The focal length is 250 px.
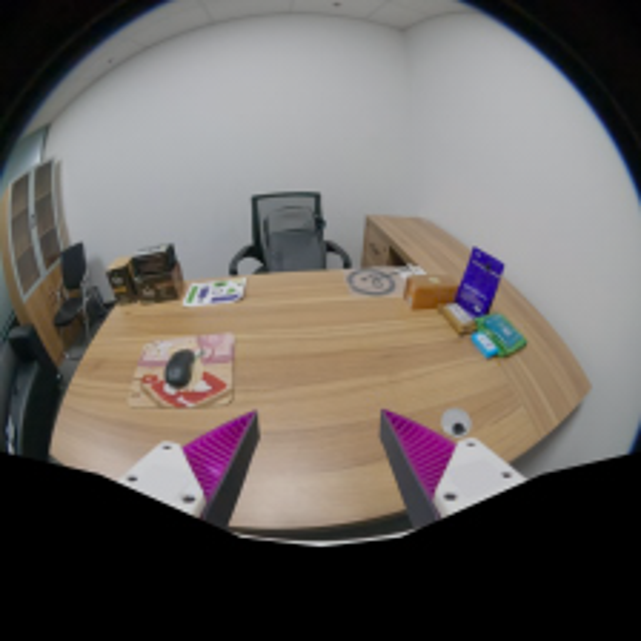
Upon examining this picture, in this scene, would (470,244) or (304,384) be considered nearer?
(304,384)

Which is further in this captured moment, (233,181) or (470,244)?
(233,181)

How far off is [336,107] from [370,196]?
0.76 metres

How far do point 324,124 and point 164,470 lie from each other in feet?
6.30

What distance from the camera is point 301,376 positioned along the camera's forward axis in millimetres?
497

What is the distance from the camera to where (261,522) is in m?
0.27

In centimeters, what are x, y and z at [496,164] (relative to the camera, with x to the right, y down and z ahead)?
(84.3, -74.3, 78.1)

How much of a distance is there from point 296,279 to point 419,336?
426mm

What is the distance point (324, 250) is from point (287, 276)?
1.922 feet

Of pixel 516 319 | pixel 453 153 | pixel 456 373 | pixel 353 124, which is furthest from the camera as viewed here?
pixel 353 124

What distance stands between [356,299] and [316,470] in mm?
494

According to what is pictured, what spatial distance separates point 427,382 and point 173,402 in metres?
0.53

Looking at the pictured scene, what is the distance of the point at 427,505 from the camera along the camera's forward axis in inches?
2.46

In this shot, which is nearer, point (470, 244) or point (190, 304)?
point (190, 304)

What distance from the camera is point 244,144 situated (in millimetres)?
1367

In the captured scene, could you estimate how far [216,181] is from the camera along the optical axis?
1498 mm

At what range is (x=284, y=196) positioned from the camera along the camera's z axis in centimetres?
135.4

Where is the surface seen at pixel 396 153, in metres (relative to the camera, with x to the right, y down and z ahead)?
(0.570, -1.257, 1.523)

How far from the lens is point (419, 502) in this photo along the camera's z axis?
0.232ft

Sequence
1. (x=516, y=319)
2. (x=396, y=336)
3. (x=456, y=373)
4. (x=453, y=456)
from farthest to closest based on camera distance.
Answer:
(x=516, y=319) → (x=396, y=336) → (x=456, y=373) → (x=453, y=456)

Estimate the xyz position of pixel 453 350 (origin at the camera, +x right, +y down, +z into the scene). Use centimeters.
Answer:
(33.0, 7.8, 55.9)

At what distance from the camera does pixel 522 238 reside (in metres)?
0.77

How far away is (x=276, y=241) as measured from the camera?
4.252 ft
